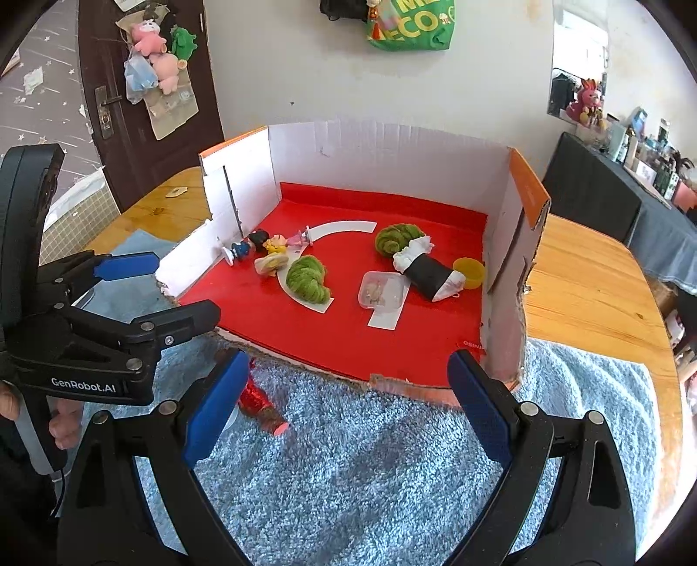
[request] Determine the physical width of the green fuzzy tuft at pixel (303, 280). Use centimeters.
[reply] 4.1 cm
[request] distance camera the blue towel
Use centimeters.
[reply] 12.2 cm
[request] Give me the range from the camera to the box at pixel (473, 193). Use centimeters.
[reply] 24.7 cm
